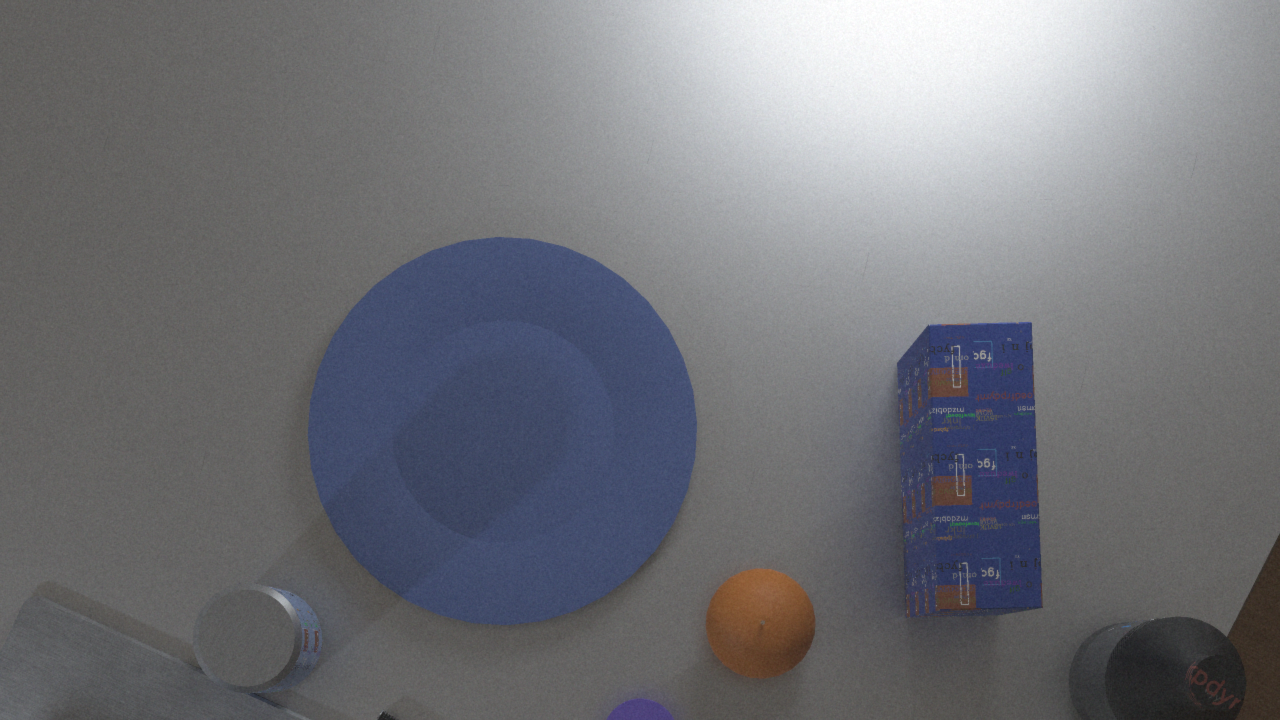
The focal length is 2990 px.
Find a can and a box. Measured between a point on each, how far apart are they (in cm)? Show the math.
Can: at (256, 639), depth ~ 179.2 cm
Box: at (969, 471), depth ~ 171.2 cm
Offset across the image ~ 43.2 cm
Depth offset = 179.2 - 171.2 = 8.0 cm
Straight-line distance = sqrt(offset across the image**2 + depth offset**2) = sqrt(43.2**2 + 8.0**2) = 43.9 cm
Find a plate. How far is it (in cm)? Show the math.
Position in the image: (502, 431)
Opposite edges: (395, 591), (609, 270)
Size in pixels = sqrt((609 - 395)**2 + (591 - 270)**2) = 386 px
Actual size ~ 24.7 cm
Depth = focal length * actual size / size in pixels = 2990 * 24.7 / 386 = 191.3 cm
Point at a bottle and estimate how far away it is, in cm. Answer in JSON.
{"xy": [1157, 672], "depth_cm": 168.7}
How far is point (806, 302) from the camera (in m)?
1.94
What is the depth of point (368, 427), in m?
1.92
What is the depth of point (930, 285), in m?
1.94
